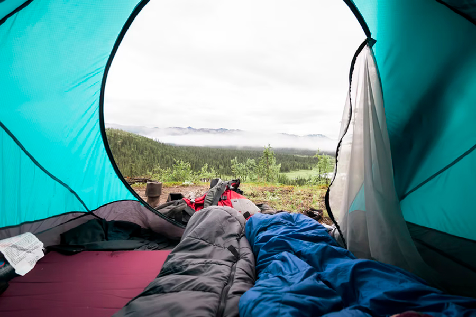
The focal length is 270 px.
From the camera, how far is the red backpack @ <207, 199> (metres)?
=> 1.74m
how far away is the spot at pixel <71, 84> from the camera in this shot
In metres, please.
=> 1.34m
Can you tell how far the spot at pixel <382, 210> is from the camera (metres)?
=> 0.99m
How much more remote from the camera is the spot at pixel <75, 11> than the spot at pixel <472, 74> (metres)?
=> 0.29m
